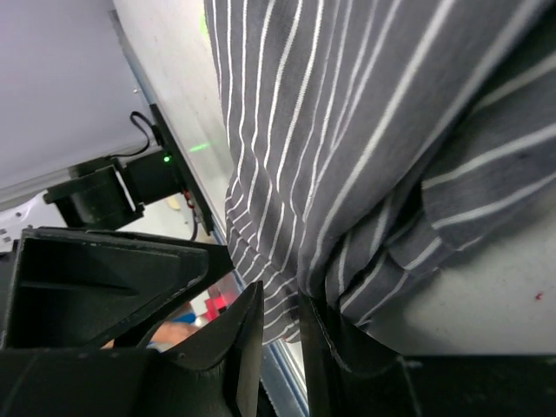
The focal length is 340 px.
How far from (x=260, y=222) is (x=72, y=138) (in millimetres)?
713

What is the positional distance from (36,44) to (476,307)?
0.690 metres

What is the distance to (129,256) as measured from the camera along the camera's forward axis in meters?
0.157

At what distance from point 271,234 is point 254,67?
70 mm

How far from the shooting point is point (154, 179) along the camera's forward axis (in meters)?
0.438

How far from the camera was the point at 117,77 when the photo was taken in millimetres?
645

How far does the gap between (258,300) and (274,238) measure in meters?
0.040

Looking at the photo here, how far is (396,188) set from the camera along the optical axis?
0.223ft

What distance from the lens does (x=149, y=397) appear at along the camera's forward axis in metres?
0.031

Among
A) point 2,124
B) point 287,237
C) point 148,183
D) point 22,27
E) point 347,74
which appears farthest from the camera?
point 2,124

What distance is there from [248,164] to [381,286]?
0.081 m

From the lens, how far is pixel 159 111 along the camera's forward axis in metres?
0.489

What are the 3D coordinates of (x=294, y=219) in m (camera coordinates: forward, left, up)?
(0.128, -0.004, -0.002)

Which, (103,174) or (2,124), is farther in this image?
(2,124)

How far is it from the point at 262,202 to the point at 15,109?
26.24 inches

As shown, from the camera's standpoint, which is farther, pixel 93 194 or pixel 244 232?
pixel 93 194

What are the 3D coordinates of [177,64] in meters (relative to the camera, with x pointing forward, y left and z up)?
(0.267, 0.084, 0.117)

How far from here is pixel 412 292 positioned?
3.14 inches

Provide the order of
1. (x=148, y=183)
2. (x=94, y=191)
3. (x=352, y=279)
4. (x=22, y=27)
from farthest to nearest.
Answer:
(x=22, y=27) > (x=148, y=183) > (x=94, y=191) > (x=352, y=279)

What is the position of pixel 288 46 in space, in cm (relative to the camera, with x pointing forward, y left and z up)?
(8.7, -0.1, 4.3)

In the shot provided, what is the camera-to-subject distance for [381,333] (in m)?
0.104

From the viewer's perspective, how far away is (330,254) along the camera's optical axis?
97mm
